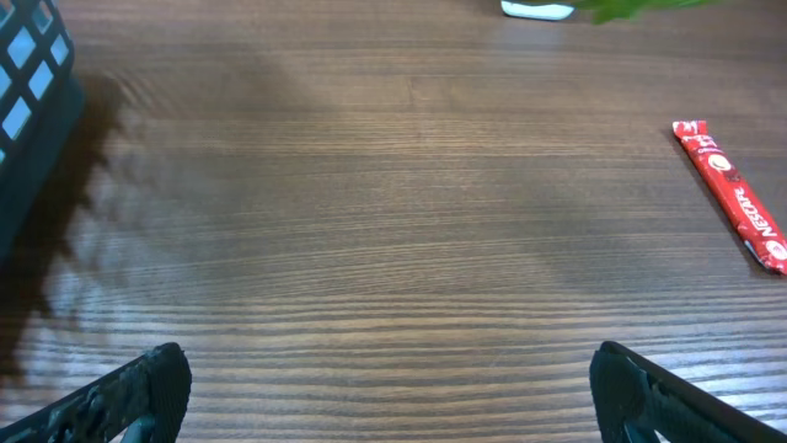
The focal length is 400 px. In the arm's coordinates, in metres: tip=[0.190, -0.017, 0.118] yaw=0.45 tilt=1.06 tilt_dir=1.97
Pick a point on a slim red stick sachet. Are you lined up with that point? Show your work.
Slim red stick sachet: at (760, 234)
Going straight down, the gripper lands at: (368, 434)
Offset right in the picture ≈ 0.289 m
Offset up in the picture ≈ 0.136 m
Picture right, in the arm's axes = (cos(yaw), sin(yaw)) = (cos(0.45), sin(0.45)) = (0.900, 0.435)
Picture up, in the arm's axes = (-sin(yaw), cos(yaw)) = (-0.435, 0.900)
Move = offset right · picture right + offset up · picture up = 0.289 · (0.900, 0.435) + 0.136 · (-0.435, 0.900) = (0.201, 0.248) m
Target = tip + move = (0.190, -0.017) + (0.201, 0.248) = (0.391, 0.231) m
Distance to move = √(0.201² + 0.248²) = 0.319 m
Lined up (within 0.02 m)? 0.319 ≥ 0.02, so no
